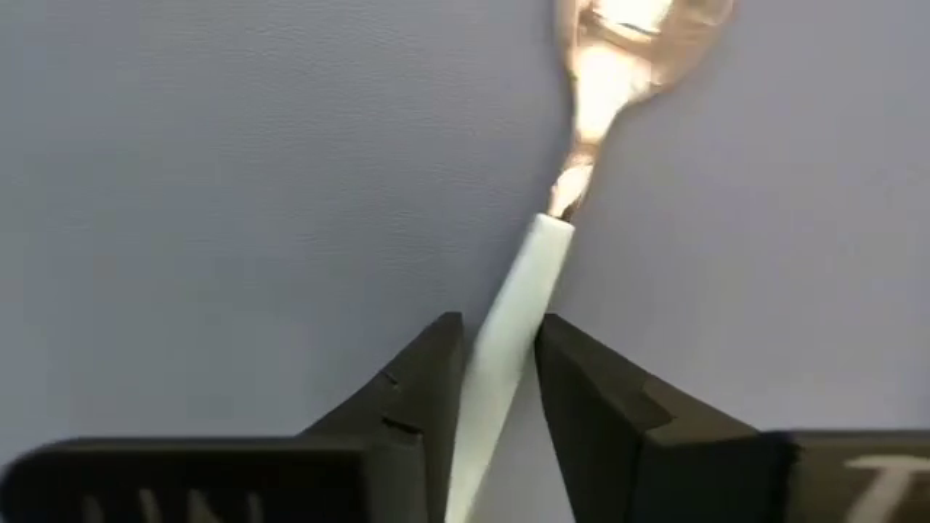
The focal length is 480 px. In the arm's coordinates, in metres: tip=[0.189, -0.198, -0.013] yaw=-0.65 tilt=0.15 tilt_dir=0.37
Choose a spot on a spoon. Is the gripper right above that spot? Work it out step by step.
Spoon: pixel (536, 269)
Where the gripper would land: (510, 341)
Gap right in the picture ≈ 0.004 m
Gap up in the picture ≈ 0.019 m
Picture right, in the arm's axes = (cos(yaw), sin(yaw)) = (cos(-0.65), sin(-0.65)) = (0.796, -0.605)
Picture up, in the arm's axes = (-sin(yaw), cos(yaw)) = (0.605, 0.796)
Move = gap right * picture right + gap up * picture up = 0.004 * (0.796, -0.605) + 0.019 * (0.605, 0.796) = (0.015, 0.013) m
Target = tip + move = (0.189, -0.198) + (0.015, 0.013) = (0.204, -0.185) m
Distance to move = sqrt(0.015^2 + 0.013^2) = 0.01985 m
Lined up (within 0.02 m)? 0.01985 < 0.02, so yes
